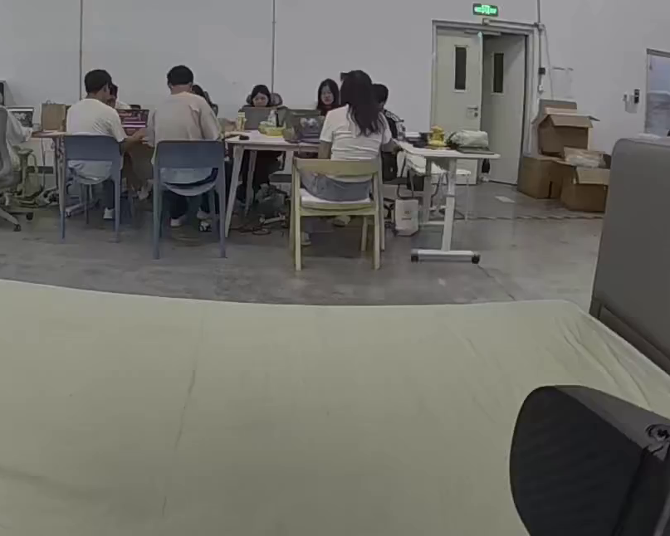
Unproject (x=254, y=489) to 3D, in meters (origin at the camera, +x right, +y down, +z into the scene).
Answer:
(-0.110, 0.350, 0.689)

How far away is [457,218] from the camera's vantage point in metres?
4.528

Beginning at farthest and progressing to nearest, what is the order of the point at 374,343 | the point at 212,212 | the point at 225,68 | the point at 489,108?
the point at 489,108
the point at 225,68
the point at 212,212
the point at 374,343

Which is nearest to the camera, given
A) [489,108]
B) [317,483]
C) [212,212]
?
[317,483]

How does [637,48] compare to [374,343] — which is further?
[637,48]

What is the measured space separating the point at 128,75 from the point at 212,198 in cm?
312.4

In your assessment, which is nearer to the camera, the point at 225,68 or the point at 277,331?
the point at 277,331

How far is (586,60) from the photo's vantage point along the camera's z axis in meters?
5.774

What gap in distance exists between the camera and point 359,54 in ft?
17.772

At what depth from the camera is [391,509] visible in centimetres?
67.4

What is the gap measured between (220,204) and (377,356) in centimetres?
227.2

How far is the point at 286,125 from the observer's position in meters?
3.957

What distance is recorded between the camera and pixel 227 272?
2.862m

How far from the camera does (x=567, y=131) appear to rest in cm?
542.4

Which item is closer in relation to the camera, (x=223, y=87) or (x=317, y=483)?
(x=317, y=483)

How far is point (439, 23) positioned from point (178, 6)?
334.9 centimetres

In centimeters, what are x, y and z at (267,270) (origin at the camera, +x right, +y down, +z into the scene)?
(-41.6, 2.2, 294.8)

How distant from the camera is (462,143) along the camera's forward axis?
3.111m

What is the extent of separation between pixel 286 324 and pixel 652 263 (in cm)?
96.1

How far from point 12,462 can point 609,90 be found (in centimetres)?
758.6

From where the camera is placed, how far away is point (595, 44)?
571.1 cm

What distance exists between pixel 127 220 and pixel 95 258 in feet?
3.348

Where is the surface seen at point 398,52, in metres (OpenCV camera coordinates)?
(0.871, -2.635, 5.463)
